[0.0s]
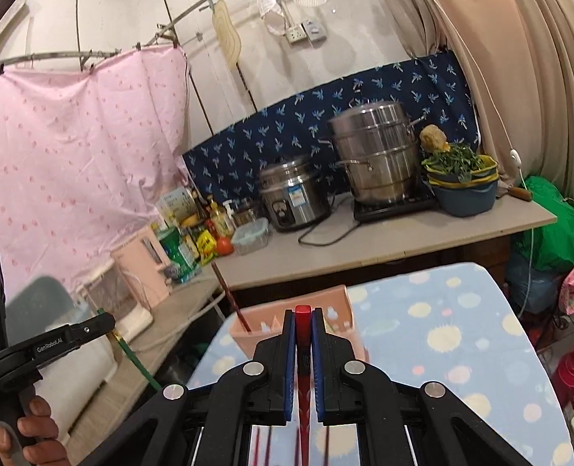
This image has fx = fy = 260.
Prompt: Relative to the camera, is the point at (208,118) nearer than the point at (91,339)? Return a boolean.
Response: false

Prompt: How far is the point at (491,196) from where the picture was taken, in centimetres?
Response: 56.7 cm

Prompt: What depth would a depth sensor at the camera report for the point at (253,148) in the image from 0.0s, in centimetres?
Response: 120.9 cm

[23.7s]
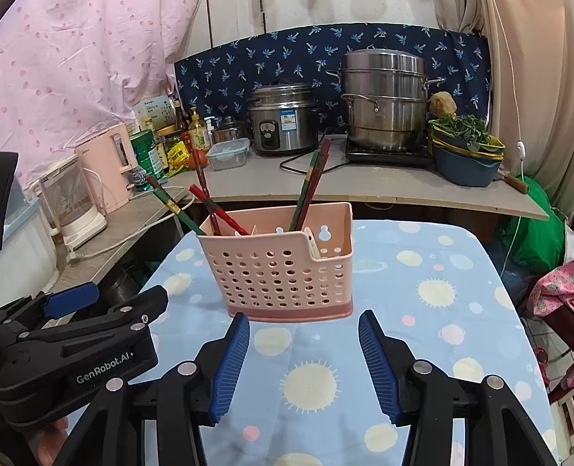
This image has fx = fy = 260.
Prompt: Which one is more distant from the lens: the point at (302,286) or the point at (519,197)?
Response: the point at (519,197)

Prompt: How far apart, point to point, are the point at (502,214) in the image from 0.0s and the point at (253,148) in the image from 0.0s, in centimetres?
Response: 107.8 cm

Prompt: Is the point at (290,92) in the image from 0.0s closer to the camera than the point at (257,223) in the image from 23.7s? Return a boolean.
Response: false

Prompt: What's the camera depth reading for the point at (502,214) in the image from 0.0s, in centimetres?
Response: 54.8 cm

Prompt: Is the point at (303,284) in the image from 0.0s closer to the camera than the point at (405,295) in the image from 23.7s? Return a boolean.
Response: false

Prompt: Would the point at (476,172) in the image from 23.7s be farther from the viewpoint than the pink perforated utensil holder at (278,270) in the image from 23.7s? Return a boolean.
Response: true

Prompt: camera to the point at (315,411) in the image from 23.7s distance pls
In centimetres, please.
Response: 23.2 cm

